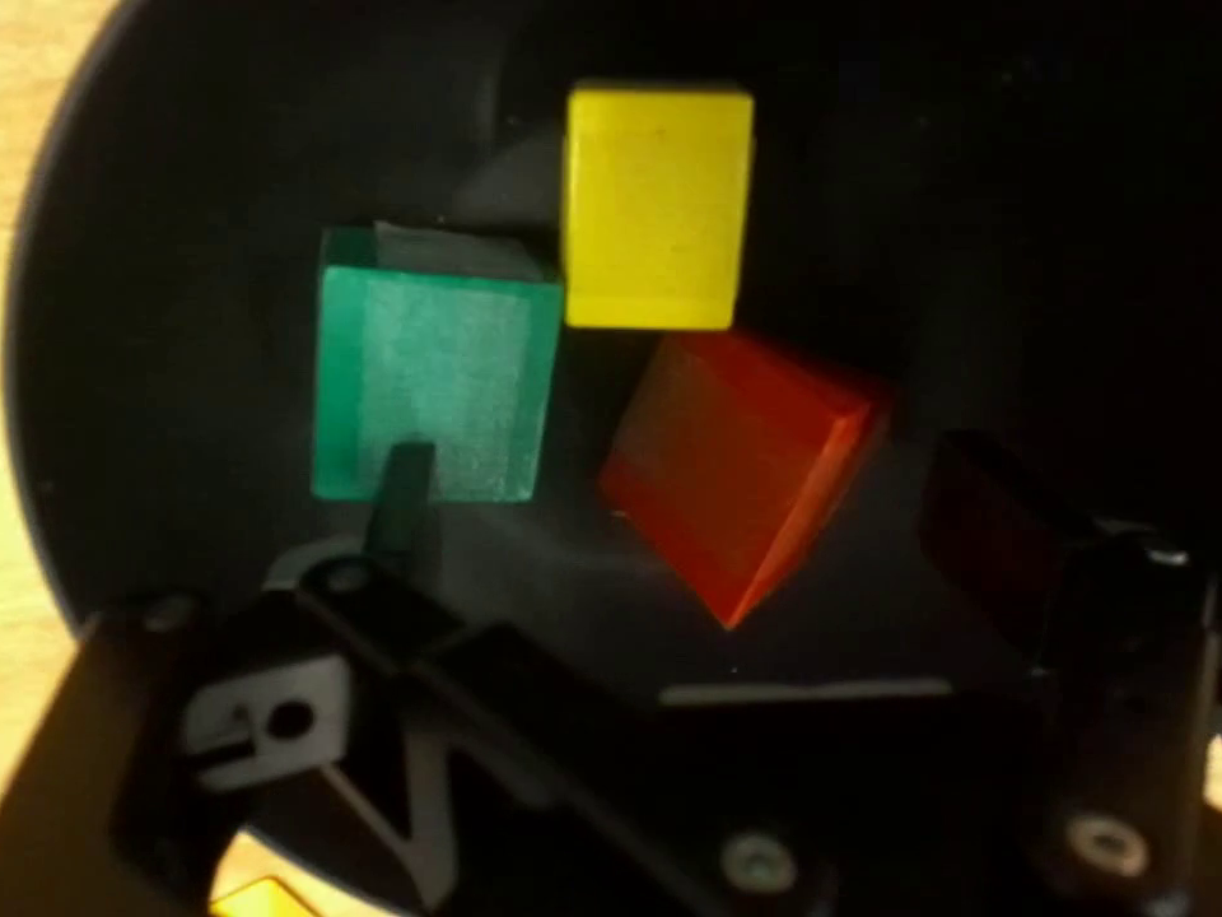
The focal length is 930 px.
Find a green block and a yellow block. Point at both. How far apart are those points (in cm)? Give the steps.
Green block: pixel (439, 355), depth ≈ 14.7 cm
Yellow block: pixel (657, 212), depth ≈ 14.1 cm
Gap in the image plane ≈ 4.0 cm
Depth gap = 14.7 − 14.1 = 0.6 cm
Distance = √(gap in the image plane² + depth gap²) = √(4.0² + 0.6²) = 4.0 cm
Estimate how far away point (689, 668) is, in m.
0.196
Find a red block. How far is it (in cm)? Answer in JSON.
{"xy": [732, 471], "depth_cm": 15.9}
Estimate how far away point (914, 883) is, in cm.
7.2
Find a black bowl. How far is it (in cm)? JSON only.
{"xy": [1087, 191], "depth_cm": 14.7}
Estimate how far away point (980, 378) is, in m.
0.170
